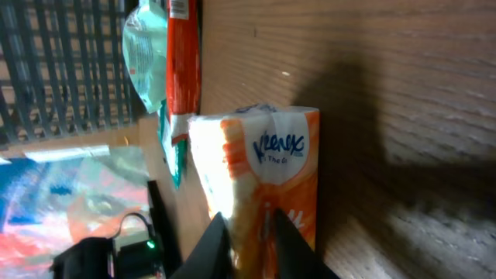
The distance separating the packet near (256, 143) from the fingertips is 4 cm.
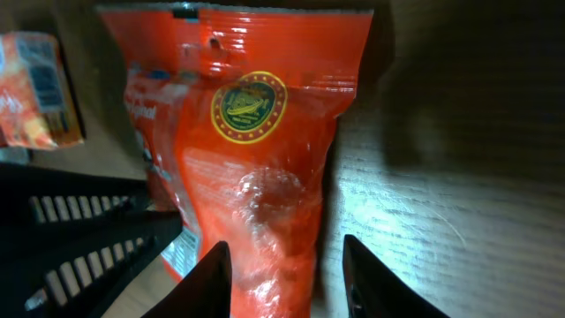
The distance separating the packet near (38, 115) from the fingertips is 19 cm.
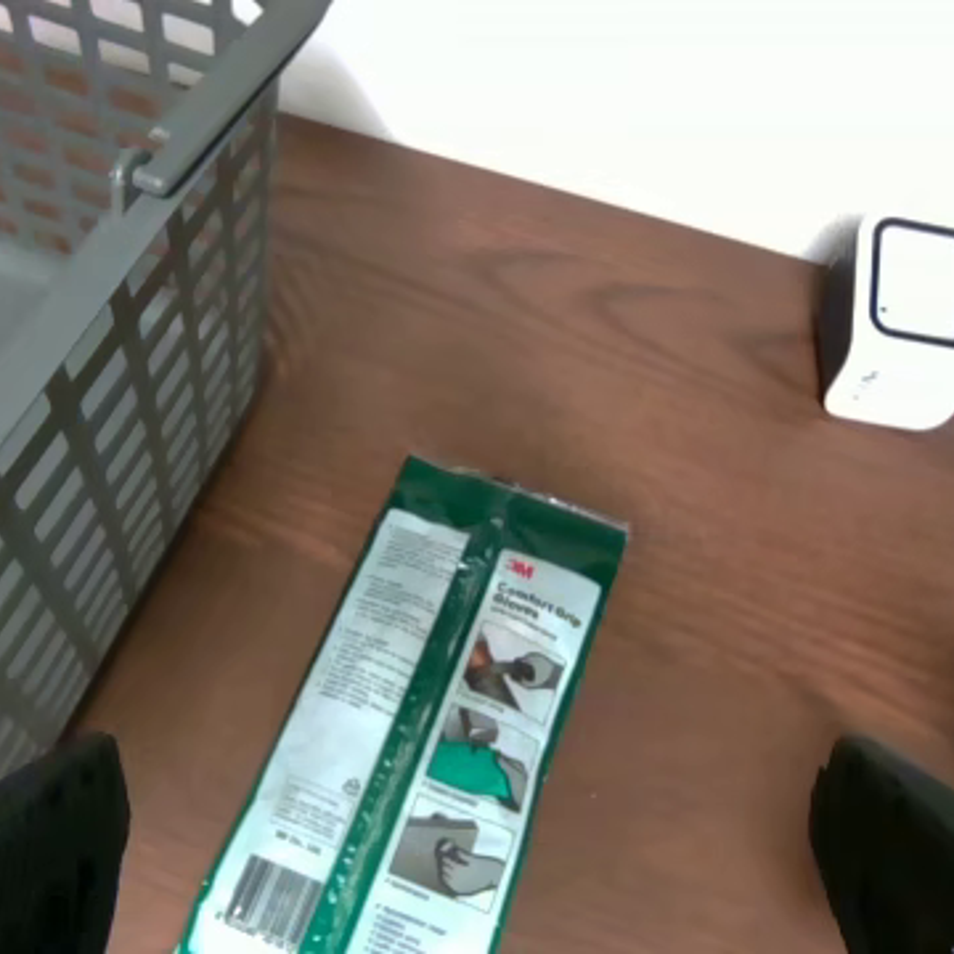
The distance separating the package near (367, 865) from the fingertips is 34 cm.
